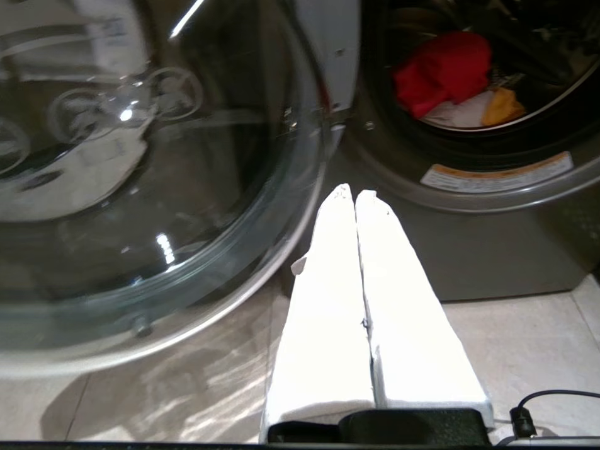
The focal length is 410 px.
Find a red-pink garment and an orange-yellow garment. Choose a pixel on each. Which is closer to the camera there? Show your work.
Red-pink garment: pixel (440, 76), depth ≈ 66.1 cm
Orange-yellow garment: pixel (505, 109), depth ≈ 72.9 cm
Depths: 66.1 < 72.9
Closer to the camera: red-pink garment
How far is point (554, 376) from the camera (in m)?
0.78
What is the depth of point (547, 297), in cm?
89.8
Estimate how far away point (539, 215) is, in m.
0.70
